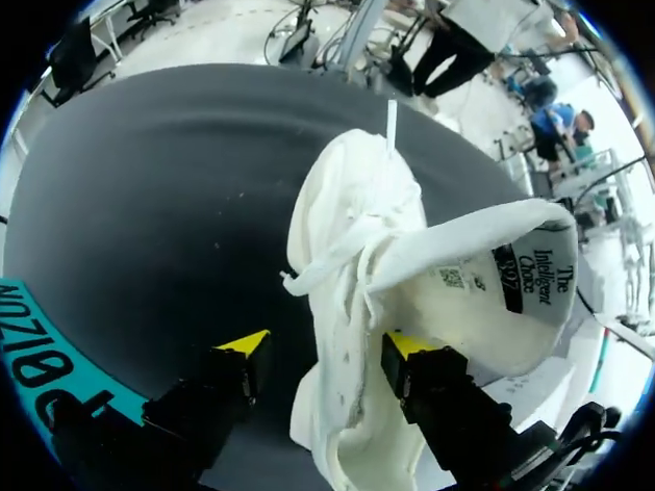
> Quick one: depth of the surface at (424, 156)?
That's 23.1 centimeters.
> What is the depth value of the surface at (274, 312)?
Roughly 16.7 centimeters.
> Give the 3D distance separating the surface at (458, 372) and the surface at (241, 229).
My estimate is 17.4 centimeters.
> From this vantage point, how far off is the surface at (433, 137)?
It's roughly 24.3 centimeters from the lens.
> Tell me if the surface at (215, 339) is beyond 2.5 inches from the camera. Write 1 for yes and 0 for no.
1
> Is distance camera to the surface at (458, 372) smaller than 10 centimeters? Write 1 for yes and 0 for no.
1
